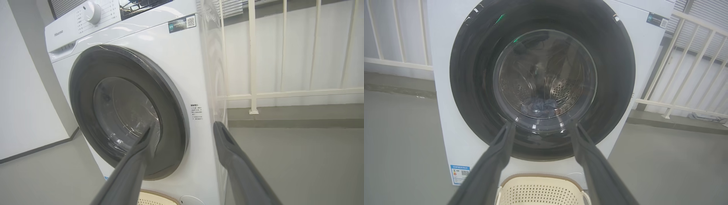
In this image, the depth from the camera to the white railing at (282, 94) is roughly 43.2 inches.
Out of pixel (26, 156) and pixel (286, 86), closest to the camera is pixel (286, 86).
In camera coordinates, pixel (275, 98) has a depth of 48.3 inches.
